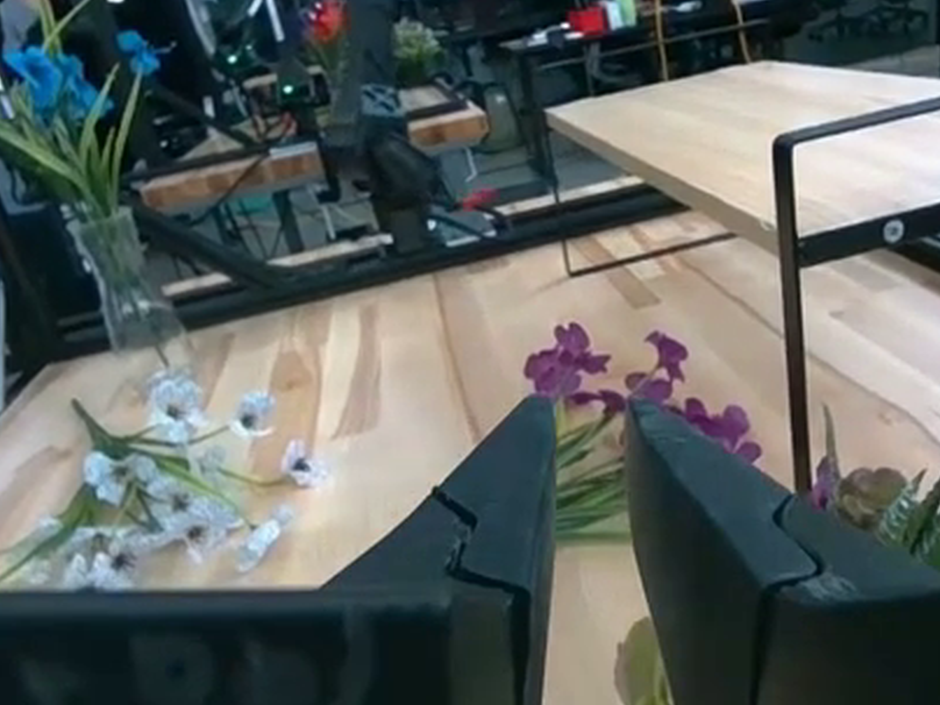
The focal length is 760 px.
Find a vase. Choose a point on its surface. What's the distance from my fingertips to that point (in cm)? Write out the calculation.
Where the fingertips would meet: at (607, 436), depth ≈ 10.9 cm
Vase: at (147, 333), depth ≈ 61.6 cm
Forward = object depth - fingertip depth = 61.6 - 10.9 = 50.7 cm
Right of the fingertips ≈ -32.6 cm
Down from the fingertips ≈ 0.3 cm
Total distance = sqrt(forward^2 + right^2 + down^2) = sqrt(50.7^2 + (-32.6)^2 + 0.3^2) = 60.3 cm
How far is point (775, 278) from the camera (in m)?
0.59
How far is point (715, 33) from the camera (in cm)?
457.3
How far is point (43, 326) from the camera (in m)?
0.70
